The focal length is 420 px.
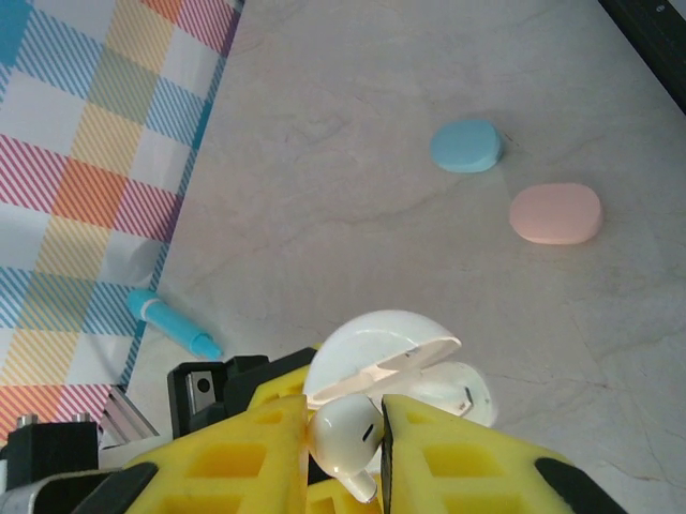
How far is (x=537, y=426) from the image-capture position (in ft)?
0.954

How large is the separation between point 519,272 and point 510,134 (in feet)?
0.385

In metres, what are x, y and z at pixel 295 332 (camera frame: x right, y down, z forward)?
(-0.047, 0.081, 0.462)

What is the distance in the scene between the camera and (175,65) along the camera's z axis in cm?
69.9

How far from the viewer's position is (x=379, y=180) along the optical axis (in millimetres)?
429

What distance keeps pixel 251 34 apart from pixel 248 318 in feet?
1.486

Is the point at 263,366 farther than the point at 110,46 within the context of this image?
No

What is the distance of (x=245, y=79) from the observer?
0.644 m

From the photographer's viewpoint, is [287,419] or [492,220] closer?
[287,419]

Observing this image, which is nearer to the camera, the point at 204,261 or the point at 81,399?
the point at 204,261

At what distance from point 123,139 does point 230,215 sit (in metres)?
0.238

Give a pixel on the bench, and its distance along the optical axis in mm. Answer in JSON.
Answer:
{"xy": [375, 161], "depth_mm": 438}

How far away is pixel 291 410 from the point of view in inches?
3.19

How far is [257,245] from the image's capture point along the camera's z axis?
1.764 ft

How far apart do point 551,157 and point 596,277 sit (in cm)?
9.9

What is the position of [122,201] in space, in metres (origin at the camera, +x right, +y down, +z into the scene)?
(-0.349, -0.092, 0.680)

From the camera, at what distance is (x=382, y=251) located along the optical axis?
409 millimetres

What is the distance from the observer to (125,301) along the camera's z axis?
71.2 centimetres
